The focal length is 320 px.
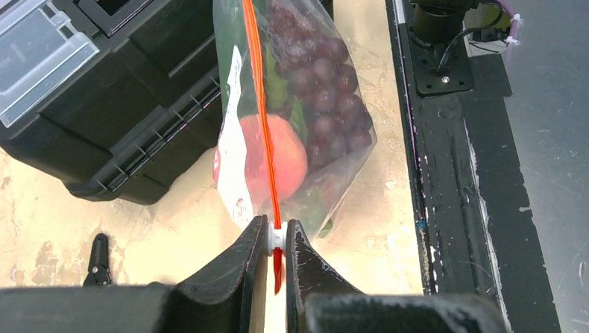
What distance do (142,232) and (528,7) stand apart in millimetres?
617

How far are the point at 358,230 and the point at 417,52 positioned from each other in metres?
0.261

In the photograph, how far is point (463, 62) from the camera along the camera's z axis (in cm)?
42.7

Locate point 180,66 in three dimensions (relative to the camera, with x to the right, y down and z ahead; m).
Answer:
(-0.118, -0.103, 0.331)

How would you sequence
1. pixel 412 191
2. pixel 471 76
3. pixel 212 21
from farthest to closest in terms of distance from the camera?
pixel 471 76 > pixel 412 191 > pixel 212 21

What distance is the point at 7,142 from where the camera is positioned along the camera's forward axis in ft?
0.888

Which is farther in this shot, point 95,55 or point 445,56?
point 445,56

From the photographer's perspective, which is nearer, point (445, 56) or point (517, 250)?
point (517, 250)

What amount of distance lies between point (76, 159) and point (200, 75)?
0.150m

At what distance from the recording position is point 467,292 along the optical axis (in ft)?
1.113

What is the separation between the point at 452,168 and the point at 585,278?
16.6cm

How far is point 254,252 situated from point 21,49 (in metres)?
0.350

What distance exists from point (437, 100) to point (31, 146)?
44.7 centimetres

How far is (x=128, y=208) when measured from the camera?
1.513 ft

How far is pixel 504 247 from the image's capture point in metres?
0.345

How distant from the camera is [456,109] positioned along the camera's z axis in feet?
1.348

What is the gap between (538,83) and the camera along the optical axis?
1.316 ft

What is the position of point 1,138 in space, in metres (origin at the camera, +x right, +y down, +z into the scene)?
(-0.249, -0.024, 0.271)

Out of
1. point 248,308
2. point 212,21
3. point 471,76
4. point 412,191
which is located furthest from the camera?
point 471,76

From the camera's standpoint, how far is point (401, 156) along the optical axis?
1.349 ft

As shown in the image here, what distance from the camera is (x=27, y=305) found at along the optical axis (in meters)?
0.031

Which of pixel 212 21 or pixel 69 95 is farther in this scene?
pixel 212 21

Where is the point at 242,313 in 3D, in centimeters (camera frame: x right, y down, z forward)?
(-1.0, 2.8, 6.0)
